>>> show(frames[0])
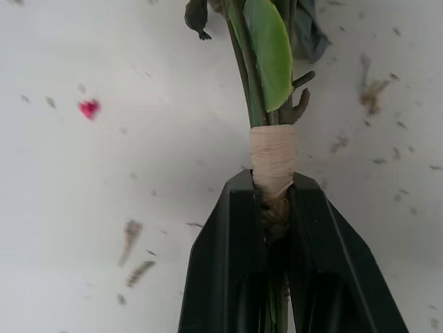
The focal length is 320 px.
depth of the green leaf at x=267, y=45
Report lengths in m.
around 0.078 meters
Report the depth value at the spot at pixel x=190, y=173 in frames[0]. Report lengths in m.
around 0.119 meters
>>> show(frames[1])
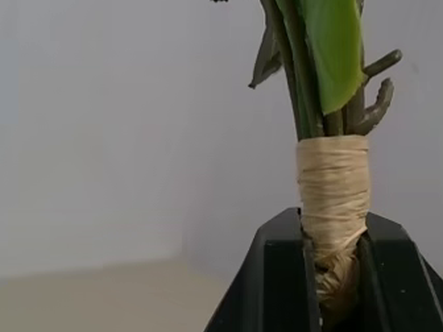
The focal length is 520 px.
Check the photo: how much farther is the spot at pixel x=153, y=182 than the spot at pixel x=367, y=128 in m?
around 0.724 meters
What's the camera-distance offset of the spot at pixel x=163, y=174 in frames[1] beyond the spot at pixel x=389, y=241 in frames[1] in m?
around 0.739 meters
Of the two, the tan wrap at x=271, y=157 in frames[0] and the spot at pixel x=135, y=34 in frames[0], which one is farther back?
the spot at pixel x=135, y=34 in frames[0]
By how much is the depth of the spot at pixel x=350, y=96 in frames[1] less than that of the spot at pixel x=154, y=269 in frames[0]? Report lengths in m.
0.040 meters
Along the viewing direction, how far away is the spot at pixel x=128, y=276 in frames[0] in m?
around 0.118 meters
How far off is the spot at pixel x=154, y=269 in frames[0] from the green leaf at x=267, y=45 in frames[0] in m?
around 0.085 meters
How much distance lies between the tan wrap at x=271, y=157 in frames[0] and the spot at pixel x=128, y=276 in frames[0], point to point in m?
around 0.071 meters
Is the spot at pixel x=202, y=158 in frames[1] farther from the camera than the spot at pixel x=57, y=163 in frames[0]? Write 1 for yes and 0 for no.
1
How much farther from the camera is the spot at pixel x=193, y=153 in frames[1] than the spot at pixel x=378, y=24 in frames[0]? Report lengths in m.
0.735 meters
